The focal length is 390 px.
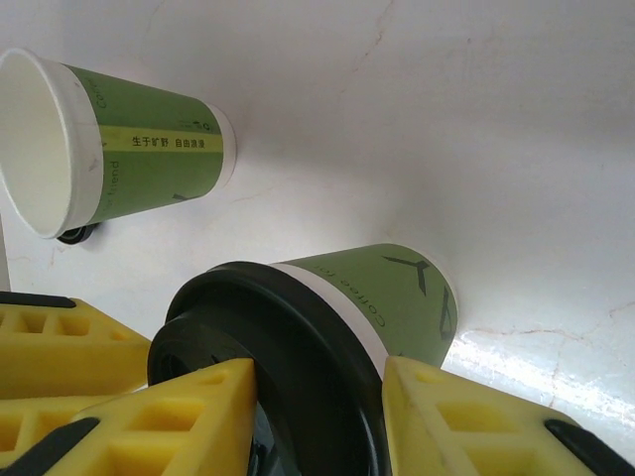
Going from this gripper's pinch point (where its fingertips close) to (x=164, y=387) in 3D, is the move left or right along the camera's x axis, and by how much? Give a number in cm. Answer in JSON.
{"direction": "left", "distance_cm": 3.1}

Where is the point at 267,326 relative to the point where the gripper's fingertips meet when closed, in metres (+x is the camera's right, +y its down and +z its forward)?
(-0.013, -0.011, 0.004)

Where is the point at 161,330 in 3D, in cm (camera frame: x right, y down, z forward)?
(-4.6, 2.8, 11.6)

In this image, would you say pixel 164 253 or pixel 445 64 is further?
pixel 164 253

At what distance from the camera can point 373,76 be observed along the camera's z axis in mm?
194

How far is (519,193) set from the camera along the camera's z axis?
166mm

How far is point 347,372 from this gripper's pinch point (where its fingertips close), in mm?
7

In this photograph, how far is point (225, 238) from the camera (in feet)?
0.910

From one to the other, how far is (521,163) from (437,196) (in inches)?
1.53

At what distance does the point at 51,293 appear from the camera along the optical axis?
0.482 metres

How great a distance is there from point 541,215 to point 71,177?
0.200 metres

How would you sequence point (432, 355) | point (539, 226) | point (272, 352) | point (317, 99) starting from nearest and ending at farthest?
1. point (272, 352)
2. point (432, 355)
3. point (539, 226)
4. point (317, 99)

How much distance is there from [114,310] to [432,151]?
0.351 m

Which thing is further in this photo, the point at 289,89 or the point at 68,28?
the point at 68,28

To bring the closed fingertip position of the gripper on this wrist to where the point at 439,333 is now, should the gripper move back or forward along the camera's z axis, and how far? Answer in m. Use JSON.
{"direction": "forward", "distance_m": 0.063}

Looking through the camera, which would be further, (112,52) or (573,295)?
(112,52)

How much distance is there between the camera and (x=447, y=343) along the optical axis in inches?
6.79

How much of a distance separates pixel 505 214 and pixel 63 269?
46.6 centimetres

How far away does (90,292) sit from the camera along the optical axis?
0.416 m

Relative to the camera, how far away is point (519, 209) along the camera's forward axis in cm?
16.7

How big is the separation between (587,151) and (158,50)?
279 millimetres

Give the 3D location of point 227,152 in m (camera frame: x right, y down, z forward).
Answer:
(-0.056, -0.055, 0.248)

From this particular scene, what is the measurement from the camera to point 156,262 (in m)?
0.333

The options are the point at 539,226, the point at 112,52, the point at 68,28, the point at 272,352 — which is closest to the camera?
the point at 272,352

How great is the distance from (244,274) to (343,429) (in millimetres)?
48

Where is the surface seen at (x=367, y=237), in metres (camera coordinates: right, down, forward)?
(0.028, 0.000, 0.212)

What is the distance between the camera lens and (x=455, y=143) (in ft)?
0.583
